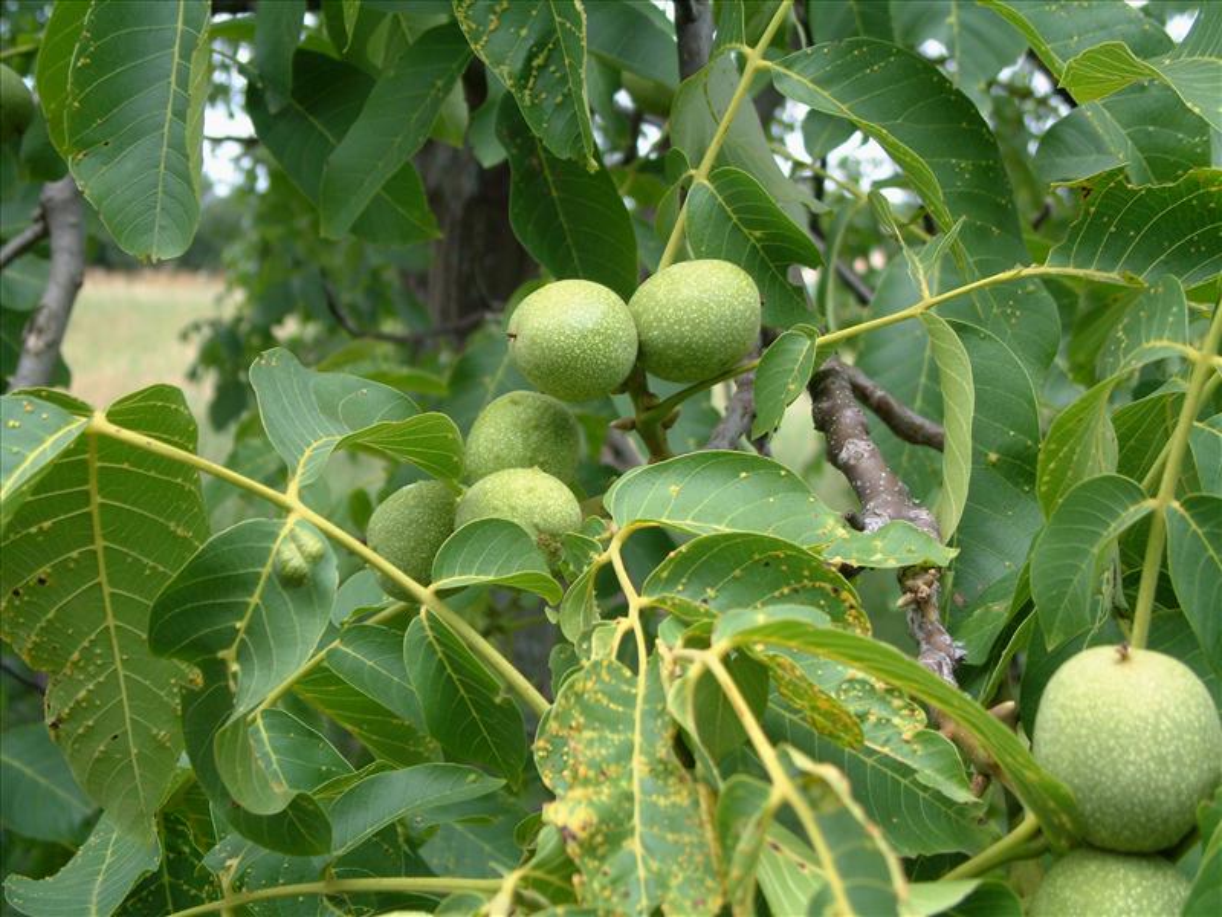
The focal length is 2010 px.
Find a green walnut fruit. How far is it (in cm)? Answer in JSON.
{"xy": [695, 320], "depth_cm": 69.0}
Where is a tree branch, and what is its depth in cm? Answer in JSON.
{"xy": [882, 508], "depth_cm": 68.9}
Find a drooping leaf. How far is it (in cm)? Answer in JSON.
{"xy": [921, 690], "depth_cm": 51.9}
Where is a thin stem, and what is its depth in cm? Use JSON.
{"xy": [341, 541], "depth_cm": 60.9}
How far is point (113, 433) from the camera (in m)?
0.59
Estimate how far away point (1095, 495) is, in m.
0.58
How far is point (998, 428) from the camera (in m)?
0.74
